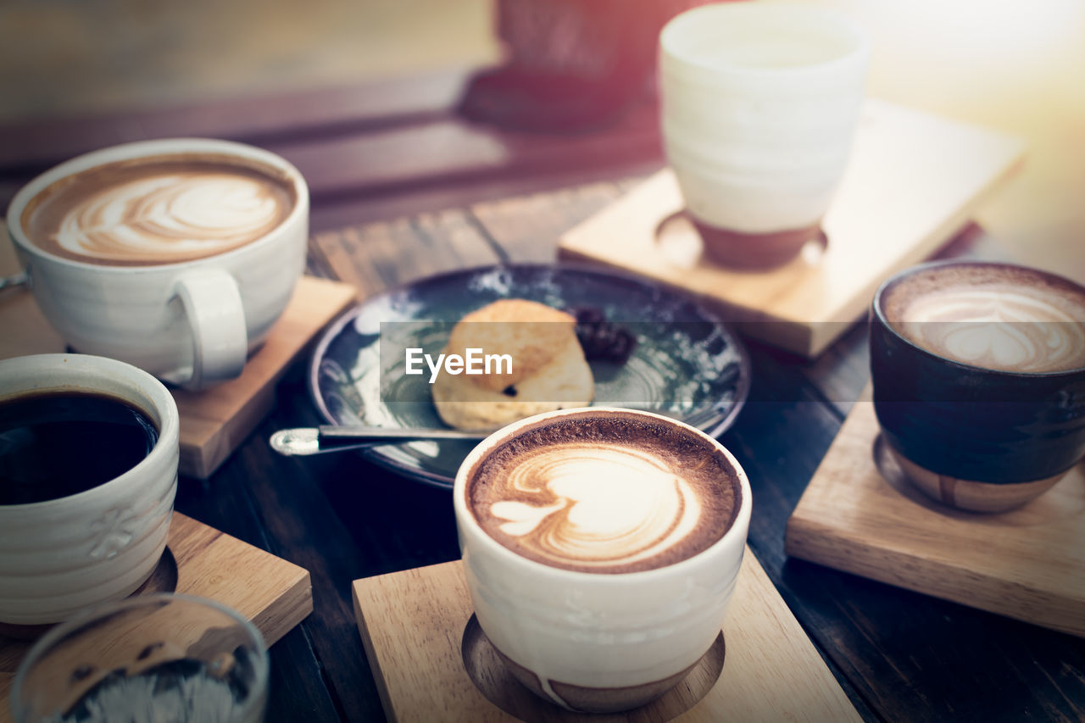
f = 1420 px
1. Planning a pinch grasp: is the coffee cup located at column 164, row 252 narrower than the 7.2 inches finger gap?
yes
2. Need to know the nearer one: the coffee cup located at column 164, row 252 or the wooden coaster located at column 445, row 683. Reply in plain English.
It's the wooden coaster.
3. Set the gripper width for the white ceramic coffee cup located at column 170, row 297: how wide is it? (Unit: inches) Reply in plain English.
About 3.9 inches across.
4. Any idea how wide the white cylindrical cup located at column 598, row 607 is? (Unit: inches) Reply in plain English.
I'd say 3.4 inches.
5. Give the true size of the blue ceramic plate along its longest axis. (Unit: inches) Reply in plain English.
Roughly 7.0 inches at its longest.
